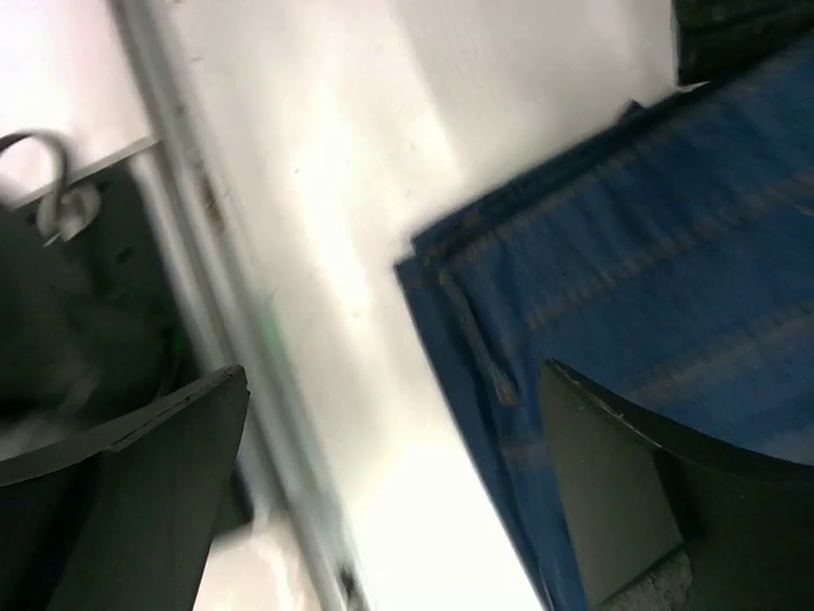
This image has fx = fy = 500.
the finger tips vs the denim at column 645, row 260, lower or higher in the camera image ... lower
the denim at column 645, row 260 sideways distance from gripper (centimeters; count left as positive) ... -11.0
